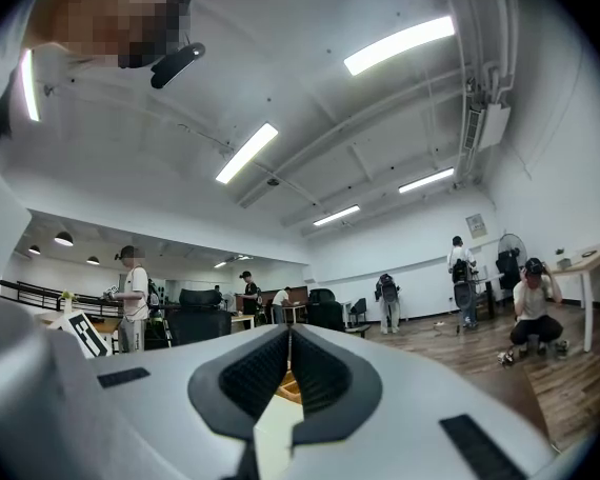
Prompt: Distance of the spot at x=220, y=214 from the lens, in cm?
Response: 336.3 centimetres

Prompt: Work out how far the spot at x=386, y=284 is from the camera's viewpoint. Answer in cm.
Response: 304.2 centimetres

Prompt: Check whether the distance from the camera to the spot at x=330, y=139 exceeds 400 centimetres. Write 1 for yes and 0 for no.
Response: 0

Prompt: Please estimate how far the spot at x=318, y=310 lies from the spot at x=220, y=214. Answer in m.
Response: 2.988 metres

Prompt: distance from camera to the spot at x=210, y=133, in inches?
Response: 84.4 inches

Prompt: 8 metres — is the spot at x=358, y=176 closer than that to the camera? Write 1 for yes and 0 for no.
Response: 1

